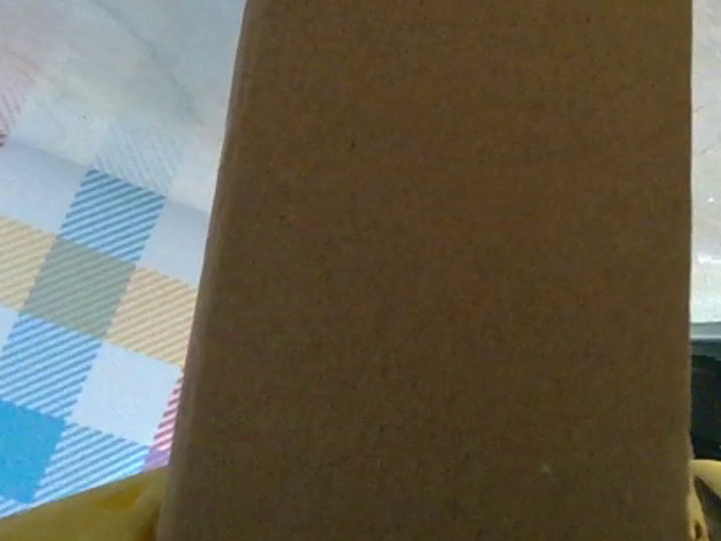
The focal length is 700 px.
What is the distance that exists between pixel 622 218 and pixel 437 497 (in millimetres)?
34

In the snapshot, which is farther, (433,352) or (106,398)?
(106,398)

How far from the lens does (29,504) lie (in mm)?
746

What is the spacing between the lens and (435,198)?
7.1cm

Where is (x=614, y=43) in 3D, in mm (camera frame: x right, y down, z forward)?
(27, -24, 71)

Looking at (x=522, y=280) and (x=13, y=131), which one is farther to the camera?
(x=13, y=131)

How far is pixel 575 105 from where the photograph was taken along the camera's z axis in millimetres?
70

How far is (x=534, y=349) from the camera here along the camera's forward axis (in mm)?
69

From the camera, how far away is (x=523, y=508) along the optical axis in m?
0.07

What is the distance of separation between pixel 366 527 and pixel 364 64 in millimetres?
47

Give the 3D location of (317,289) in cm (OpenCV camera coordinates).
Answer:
(-0.4, 0.2, 7.1)

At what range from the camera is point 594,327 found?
0.225 ft

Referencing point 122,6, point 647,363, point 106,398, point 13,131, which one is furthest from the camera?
point 106,398

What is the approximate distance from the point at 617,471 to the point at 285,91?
5.1 centimetres

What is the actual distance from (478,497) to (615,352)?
0.065ft

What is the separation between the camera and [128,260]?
2.574 ft

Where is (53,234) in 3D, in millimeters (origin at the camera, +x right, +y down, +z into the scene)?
(-325, -40, 774)

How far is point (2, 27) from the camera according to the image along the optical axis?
37.9cm

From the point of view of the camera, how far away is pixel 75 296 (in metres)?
0.77

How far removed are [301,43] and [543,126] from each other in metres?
0.03

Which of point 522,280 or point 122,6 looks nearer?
point 522,280

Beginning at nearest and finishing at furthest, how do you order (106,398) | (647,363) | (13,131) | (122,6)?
(647,363) < (122,6) < (13,131) < (106,398)
